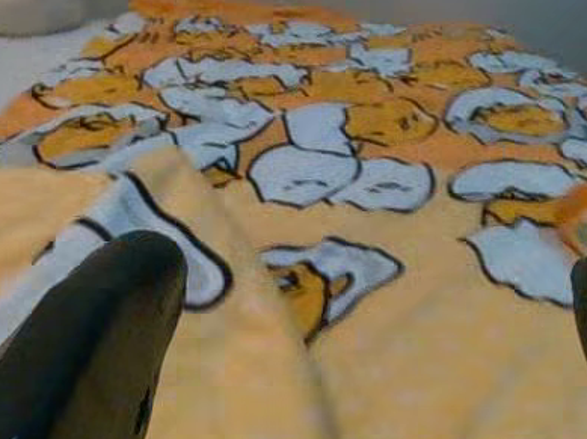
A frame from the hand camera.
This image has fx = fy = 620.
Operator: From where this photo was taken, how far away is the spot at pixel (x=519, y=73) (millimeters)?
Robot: ~923 millimeters
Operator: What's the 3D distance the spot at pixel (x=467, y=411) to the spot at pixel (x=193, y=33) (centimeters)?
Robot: ~93.1 centimeters
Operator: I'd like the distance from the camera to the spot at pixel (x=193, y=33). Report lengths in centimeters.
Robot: ~110.4 centimeters
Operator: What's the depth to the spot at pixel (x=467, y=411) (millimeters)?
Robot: ~325 millimeters
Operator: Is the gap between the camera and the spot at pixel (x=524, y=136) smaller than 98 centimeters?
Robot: yes
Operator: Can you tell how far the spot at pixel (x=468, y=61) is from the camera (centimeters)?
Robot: ~97.7 centimeters
